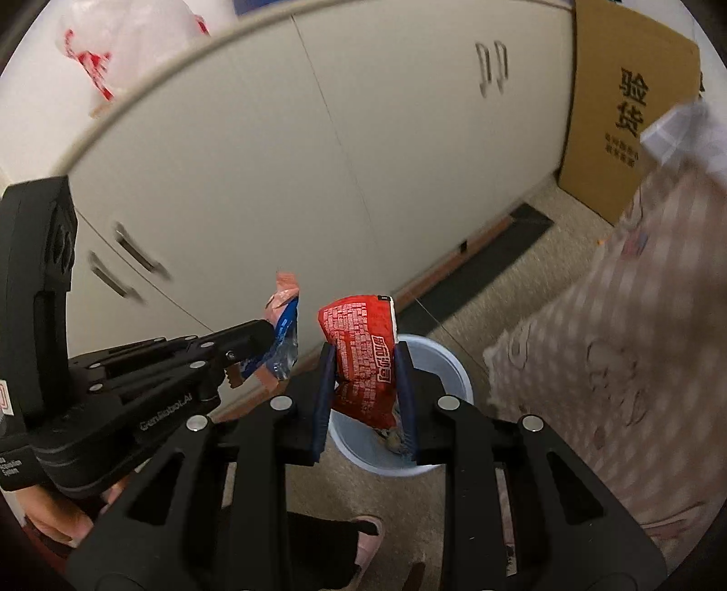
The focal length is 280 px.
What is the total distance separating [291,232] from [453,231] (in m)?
0.464

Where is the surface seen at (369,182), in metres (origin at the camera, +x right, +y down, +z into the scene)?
(0.008, -0.174, 0.480)

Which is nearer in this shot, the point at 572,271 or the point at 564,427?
the point at 564,427

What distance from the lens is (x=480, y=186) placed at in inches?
26.47

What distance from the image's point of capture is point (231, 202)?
14.24 inches

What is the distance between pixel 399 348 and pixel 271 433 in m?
0.068

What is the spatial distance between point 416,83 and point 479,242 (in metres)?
0.597

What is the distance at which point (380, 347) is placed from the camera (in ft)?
0.404

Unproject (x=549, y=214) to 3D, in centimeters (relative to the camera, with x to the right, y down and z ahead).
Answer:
(68.6, -24.3, 86.4)

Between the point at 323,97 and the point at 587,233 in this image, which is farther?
the point at 587,233

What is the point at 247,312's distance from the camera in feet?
1.695

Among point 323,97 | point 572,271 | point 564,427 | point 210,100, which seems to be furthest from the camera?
point 572,271

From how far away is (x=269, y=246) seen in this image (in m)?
0.451

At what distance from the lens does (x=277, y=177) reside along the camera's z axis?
0.379 meters

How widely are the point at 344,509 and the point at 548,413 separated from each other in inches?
22.21

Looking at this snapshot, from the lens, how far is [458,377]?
432mm

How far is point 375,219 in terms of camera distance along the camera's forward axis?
550 millimetres
